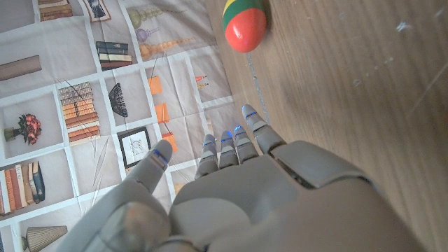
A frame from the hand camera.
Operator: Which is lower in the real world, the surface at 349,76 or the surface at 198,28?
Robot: the surface at 349,76
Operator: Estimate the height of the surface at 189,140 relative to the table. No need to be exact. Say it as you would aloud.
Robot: seven inches
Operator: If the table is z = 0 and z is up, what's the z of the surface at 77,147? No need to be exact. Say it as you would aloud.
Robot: twenty-one inches
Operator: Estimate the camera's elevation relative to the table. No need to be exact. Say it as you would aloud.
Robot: four inches
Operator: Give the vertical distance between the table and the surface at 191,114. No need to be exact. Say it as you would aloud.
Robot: six inches
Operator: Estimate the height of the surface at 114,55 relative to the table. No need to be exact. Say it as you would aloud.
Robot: fourteen inches
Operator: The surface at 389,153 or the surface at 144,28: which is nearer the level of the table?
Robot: the surface at 389,153
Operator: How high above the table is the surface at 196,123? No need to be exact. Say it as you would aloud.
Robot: six inches
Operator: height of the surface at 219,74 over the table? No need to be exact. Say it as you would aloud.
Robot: one inch
